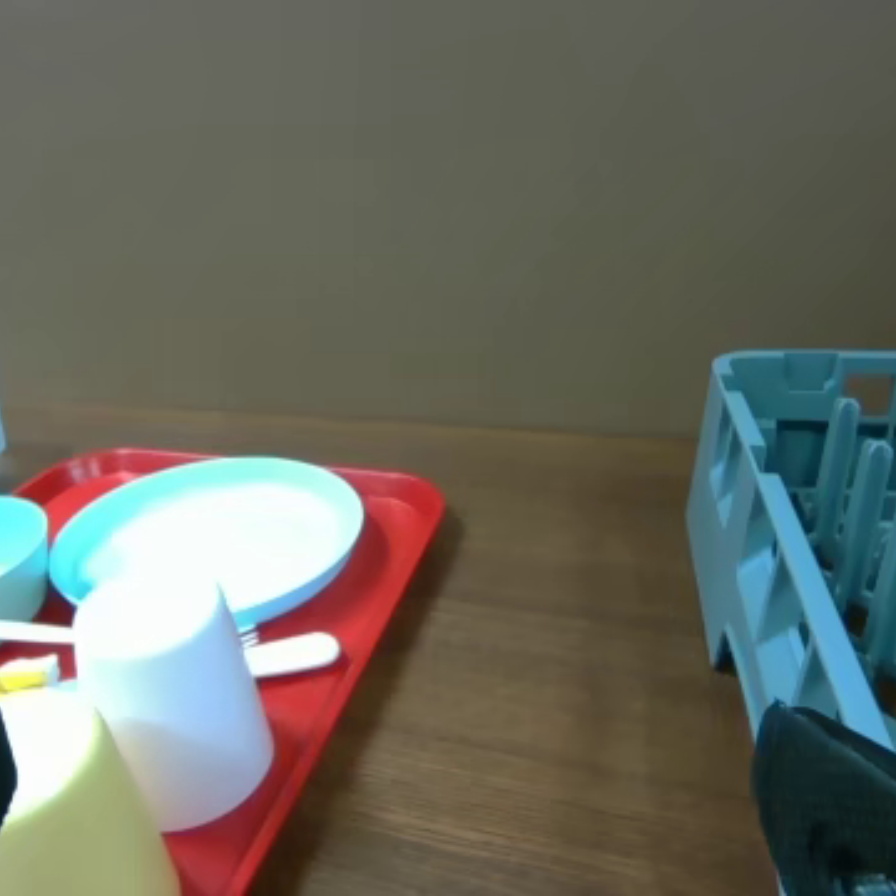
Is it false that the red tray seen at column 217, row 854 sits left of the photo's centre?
no
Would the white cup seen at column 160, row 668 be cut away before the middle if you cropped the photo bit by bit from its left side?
yes
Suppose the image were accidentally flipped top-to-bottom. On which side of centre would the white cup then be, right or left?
left
